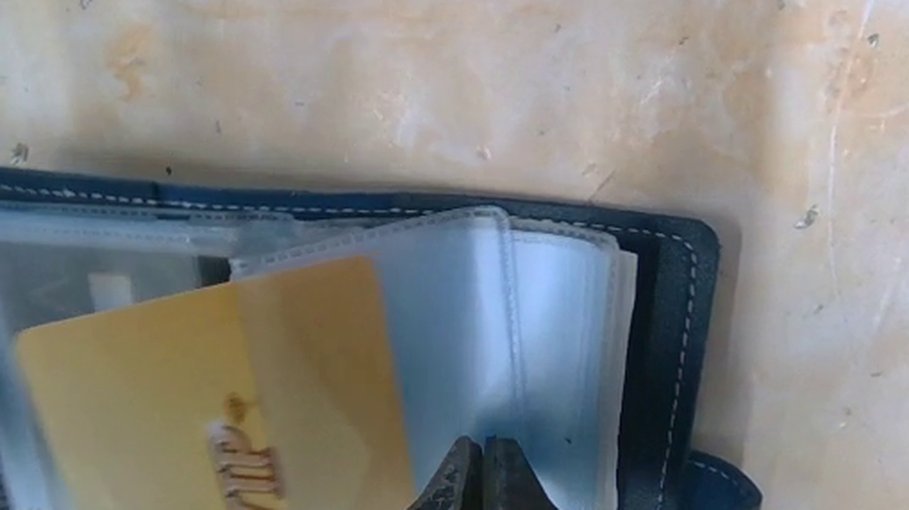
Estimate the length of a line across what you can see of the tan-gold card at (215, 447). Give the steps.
Physical span ~ 5.5 cm
Opposite edges: (65, 482), (401, 404)
Apparent span = sqrt((401 - 65)**2 + (482 - 404)**2) = 345 px
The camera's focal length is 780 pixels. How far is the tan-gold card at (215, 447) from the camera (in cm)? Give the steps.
Distance from the camera = focal length * physical span / apparent span = 780 * 5.5 / 345 = 12.4 cm
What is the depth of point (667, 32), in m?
0.120
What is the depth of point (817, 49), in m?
0.114
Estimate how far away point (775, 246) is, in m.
0.125
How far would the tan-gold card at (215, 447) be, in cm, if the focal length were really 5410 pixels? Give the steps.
Distance from the camera = focal length * physical span / apparent span = 5410 * 5.5 / 345 = 86.2 cm
